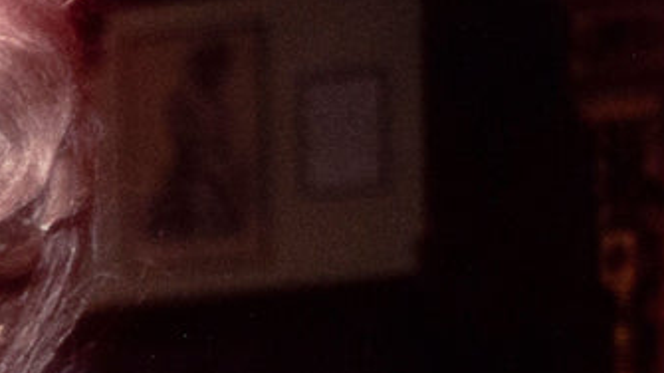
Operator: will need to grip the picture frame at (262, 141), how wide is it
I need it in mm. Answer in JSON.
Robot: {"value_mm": 560}
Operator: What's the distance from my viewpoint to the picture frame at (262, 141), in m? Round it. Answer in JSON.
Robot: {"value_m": 3.73}
